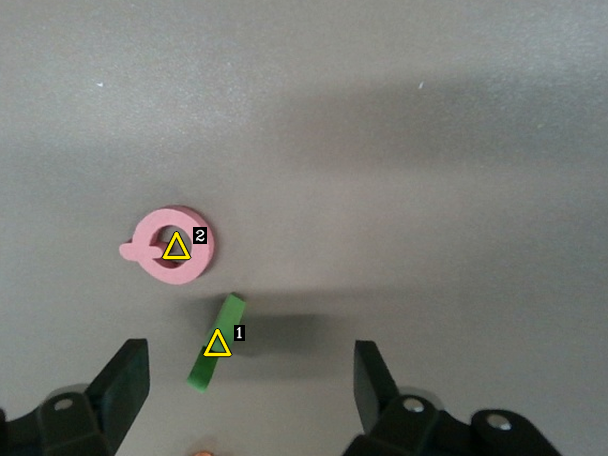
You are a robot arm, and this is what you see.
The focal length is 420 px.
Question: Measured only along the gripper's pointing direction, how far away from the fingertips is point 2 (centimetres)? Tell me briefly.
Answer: Point 2 lies ahead of the gripper tips, along the gripper axis, by 1.8 centimeters.

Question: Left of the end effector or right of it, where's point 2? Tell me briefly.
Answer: In the photo, point 2 is found to the left of the gripper.

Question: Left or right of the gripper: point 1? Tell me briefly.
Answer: From the hand's current position, point 1 is to the left.

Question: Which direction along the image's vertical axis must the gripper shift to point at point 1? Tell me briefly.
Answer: For pointing at point 1, the required shift in the wrist image is up.

